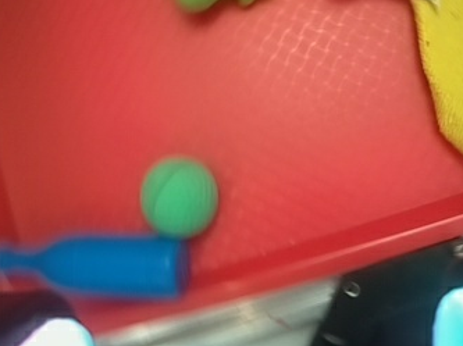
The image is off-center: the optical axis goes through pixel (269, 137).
(1) how far is the ball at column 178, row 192 from the camera along each axis (x forward, y left, z up)? give three numbers in mm.
Solution: 227, 45, -27
